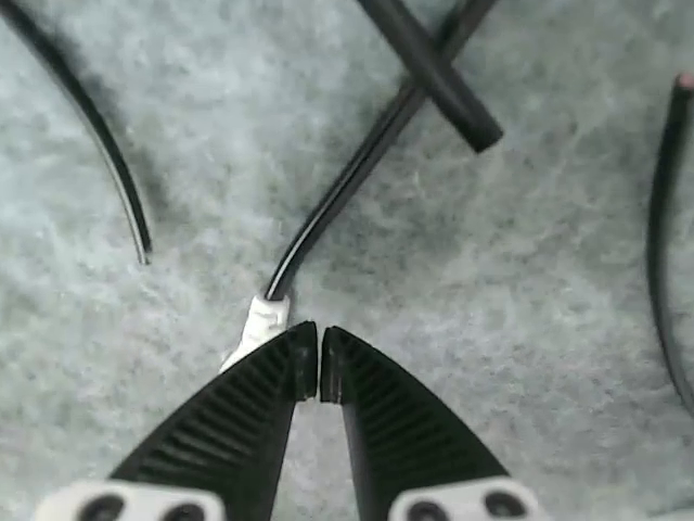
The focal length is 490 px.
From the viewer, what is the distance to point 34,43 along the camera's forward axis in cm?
9.3

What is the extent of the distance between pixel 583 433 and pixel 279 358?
0.107 metres

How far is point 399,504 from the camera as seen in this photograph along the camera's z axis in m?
0.075

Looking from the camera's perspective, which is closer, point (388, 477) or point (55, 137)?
point (388, 477)

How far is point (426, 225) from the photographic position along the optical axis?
114 mm

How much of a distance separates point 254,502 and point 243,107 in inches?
2.89

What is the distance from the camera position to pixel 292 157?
106 millimetres

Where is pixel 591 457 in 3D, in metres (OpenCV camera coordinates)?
(0.083, 0.067, 0.165)

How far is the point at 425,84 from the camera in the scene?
9.3 centimetres

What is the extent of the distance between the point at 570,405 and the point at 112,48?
15.2 centimetres

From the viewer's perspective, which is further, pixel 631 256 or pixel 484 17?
pixel 631 256

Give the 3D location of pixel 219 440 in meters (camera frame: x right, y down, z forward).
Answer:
(-0.022, 0.033, 0.089)

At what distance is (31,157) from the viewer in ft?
0.365

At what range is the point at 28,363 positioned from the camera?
15.1cm

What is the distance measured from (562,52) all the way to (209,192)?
0.254 feet

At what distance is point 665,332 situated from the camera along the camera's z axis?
0.128m

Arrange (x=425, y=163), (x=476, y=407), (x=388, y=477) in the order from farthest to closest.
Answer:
(x=476, y=407)
(x=425, y=163)
(x=388, y=477)

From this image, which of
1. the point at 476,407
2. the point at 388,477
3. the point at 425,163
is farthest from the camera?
the point at 476,407

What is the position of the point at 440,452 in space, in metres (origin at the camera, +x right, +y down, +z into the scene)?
(0.017, 0.035, 0.087)

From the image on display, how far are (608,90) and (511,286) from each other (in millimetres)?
49

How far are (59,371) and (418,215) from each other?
12.1 centimetres

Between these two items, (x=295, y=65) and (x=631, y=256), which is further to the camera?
(x=631, y=256)

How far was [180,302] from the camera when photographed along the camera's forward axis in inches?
5.24
